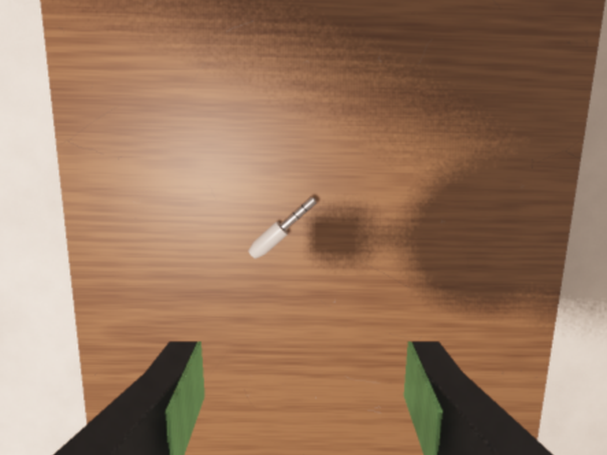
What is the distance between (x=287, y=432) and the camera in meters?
0.33

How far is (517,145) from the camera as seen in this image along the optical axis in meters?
0.28

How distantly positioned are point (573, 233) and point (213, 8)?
286 mm

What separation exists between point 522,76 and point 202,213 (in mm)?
230

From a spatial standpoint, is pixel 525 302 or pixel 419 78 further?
pixel 525 302

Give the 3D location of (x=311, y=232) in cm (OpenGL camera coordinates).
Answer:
(0.6, -0.3, -29.9)

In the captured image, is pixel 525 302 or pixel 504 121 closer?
pixel 504 121

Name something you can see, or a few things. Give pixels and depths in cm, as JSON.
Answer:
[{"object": "plug", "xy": [278, 230], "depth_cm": 28.6}]

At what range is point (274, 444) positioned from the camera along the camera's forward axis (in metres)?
0.34

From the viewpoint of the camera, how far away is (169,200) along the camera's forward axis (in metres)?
0.29

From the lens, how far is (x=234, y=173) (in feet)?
0.95

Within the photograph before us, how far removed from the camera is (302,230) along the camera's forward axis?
0.30 m

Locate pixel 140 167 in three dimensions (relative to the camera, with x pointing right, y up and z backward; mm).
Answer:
(-109, 40, -290)

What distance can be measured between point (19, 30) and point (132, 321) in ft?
0.67

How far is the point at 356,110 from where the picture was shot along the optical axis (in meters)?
0.28

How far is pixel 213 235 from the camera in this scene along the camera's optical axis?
30.0 cm

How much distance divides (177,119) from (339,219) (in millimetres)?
126
